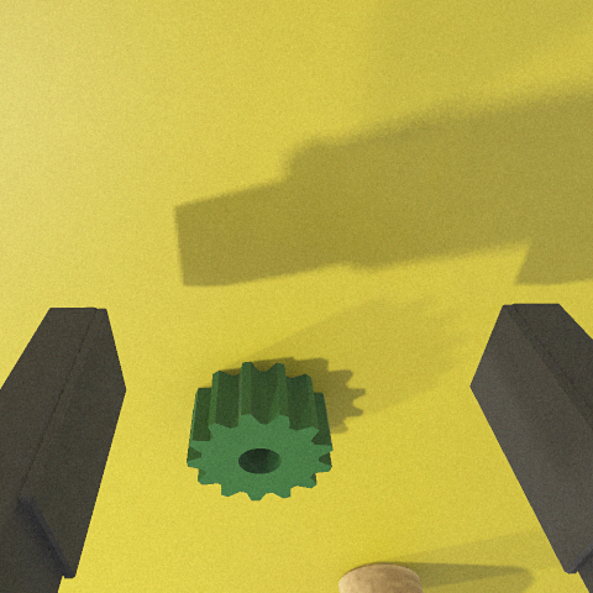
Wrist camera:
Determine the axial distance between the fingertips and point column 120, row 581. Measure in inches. 1.2 inches.
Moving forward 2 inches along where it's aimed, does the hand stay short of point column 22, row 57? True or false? False.
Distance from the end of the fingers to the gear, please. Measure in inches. 1.6 inches.
